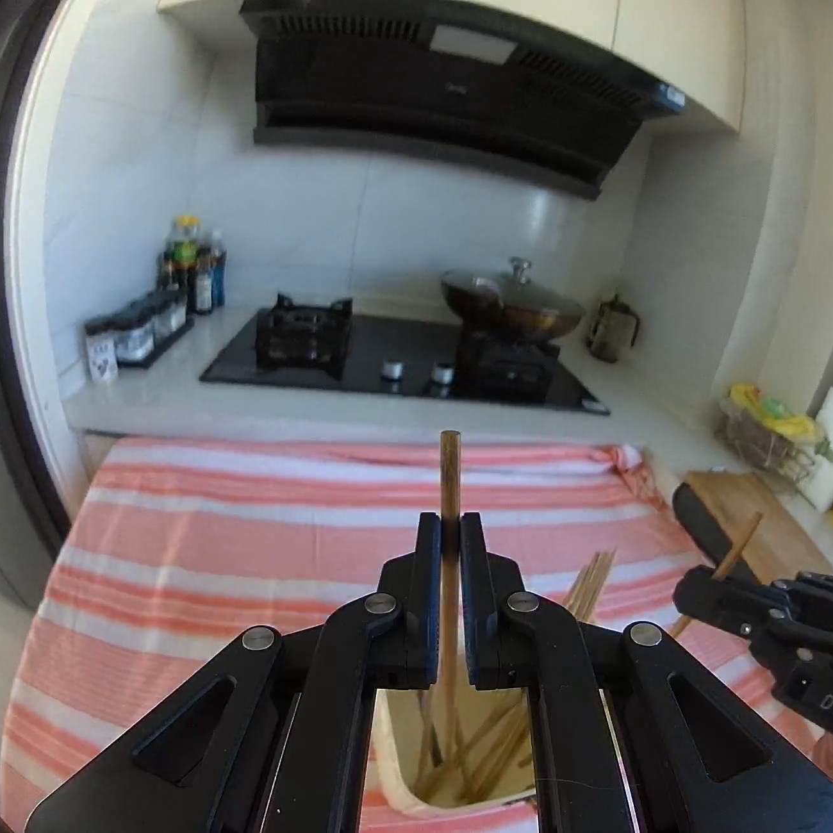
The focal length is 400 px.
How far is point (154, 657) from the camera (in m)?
0.240
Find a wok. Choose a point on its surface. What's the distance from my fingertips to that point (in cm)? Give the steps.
Where the fingertips would meet: pixel (445, 527), depth ≈ 13.1 cm
Wok: pixel (514, 307), depth ≈ 67.6 cm
Forward = object depth − fingertip depth = 67.6 − 13.1 = 54.5 cm
Right of the fingertips ≈ 12.3 cm
Down from the fingertips ≈ -24.1 cm
Total distance = √(forward² + right² + down²) = √(54.5² + 12.3² + (-24.1)²) = 60.8 cm
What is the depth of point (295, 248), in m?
0.910
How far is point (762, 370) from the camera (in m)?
0.752
